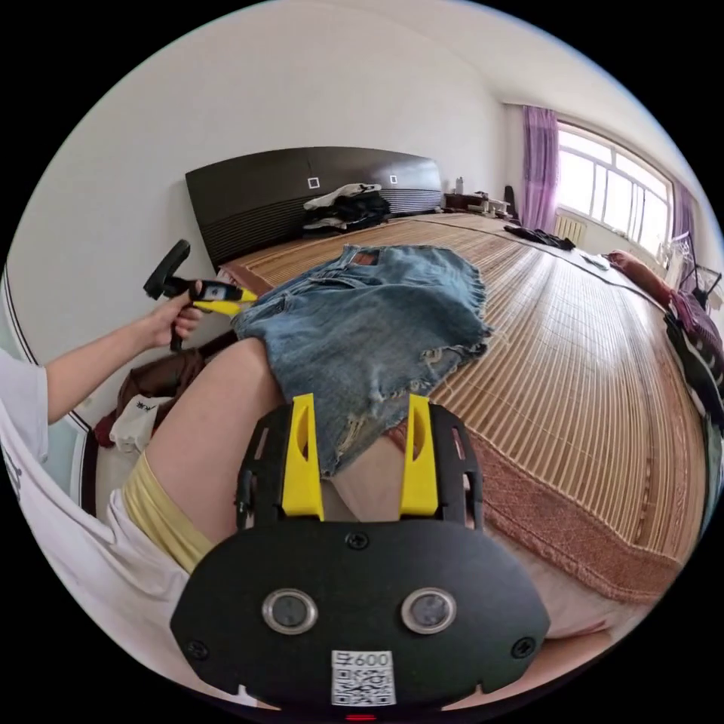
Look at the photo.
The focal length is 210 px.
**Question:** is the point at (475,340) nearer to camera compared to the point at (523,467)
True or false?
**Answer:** false

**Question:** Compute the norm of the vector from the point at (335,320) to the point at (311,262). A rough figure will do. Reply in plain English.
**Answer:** Measured point to point, the point at (335,320) and the point at (311,262) are 0.46m apart.

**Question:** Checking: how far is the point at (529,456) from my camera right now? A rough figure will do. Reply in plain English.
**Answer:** In camera coordinates, the point at (529,456) has a depth of 0.18m.

